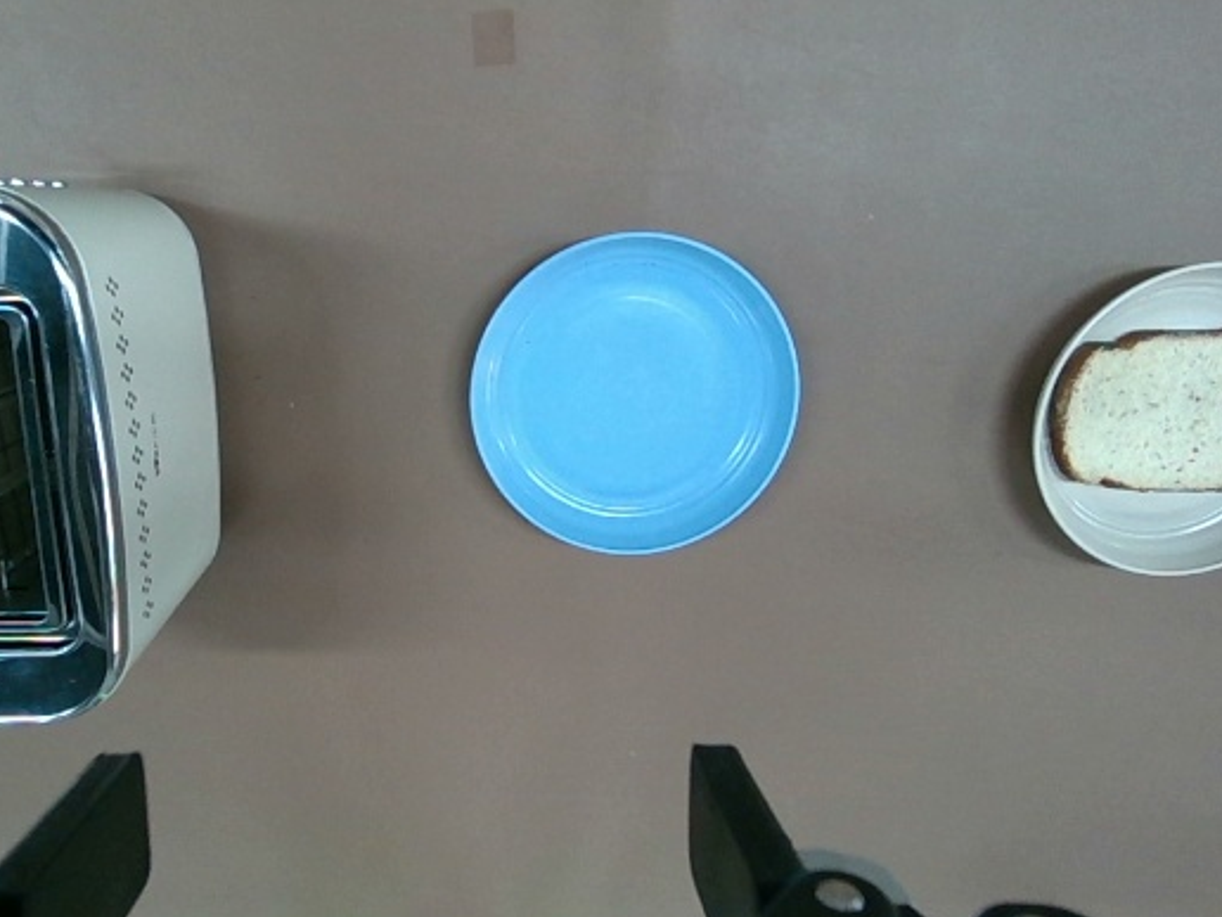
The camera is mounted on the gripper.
If the toaster were picked up and set down at the blue plate at (635, 387), it would have traveled across the image to the right.
Along the camera's depth axis, the blue plate at (635, 387) relative to the toaster is farther.
